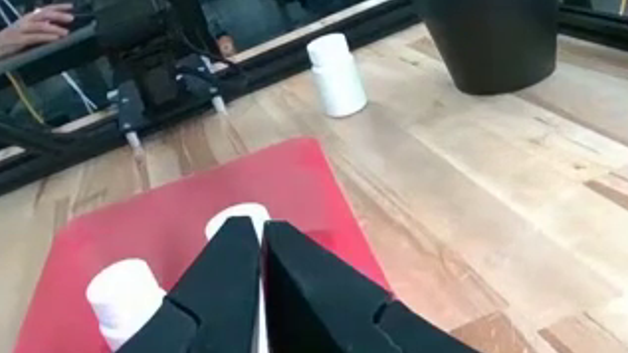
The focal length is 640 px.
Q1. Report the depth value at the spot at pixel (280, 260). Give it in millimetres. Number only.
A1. 89

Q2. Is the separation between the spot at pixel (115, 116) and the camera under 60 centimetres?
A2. no

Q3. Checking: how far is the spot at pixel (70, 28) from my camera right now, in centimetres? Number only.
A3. 125

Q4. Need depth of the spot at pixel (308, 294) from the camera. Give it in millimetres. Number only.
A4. 78

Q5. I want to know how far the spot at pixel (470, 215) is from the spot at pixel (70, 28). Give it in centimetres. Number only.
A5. 107

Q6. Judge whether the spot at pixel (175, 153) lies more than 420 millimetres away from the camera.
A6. yes

